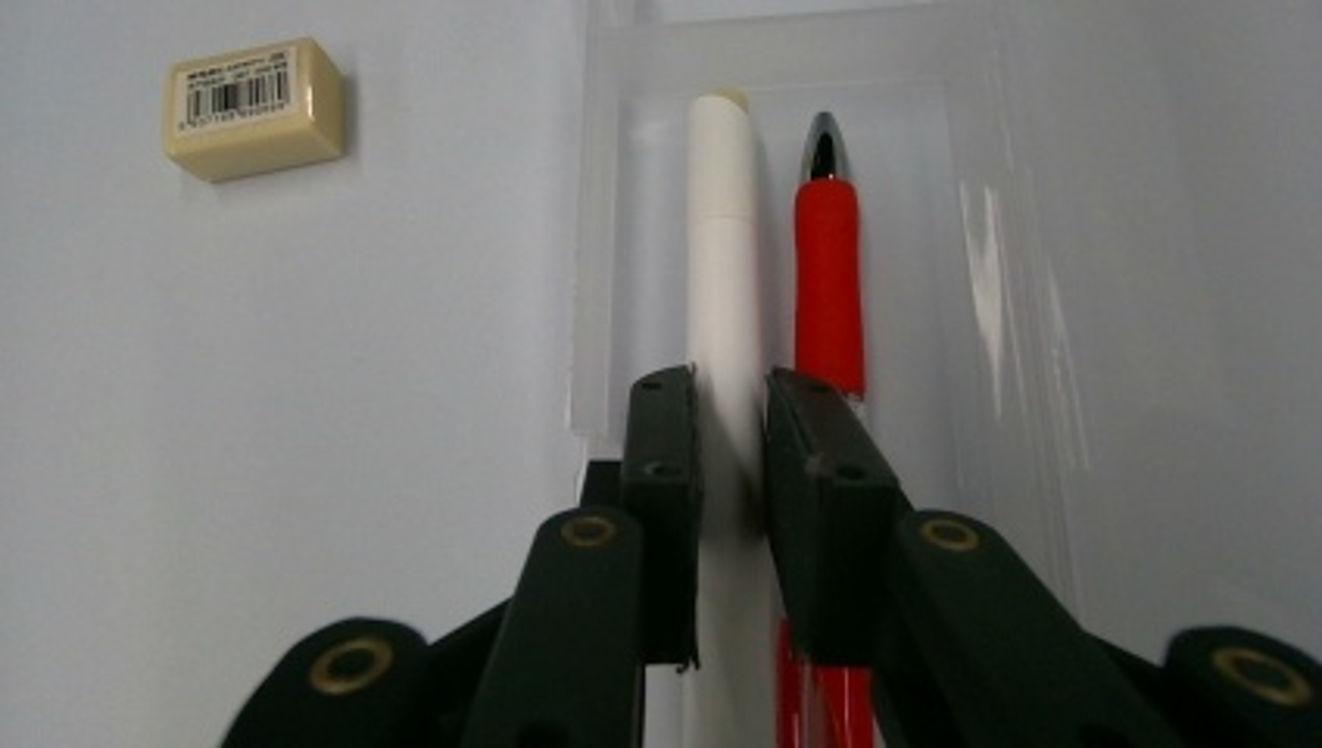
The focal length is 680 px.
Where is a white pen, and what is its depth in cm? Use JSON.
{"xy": [731, 684], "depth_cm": 8.1}
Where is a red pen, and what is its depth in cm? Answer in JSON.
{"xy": [824, 709], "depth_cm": 8.2}
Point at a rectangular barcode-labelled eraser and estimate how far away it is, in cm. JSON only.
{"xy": [254, 101], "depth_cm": 13.8}
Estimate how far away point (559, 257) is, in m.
0.135
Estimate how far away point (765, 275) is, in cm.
11.3
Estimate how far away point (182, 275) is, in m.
0.145
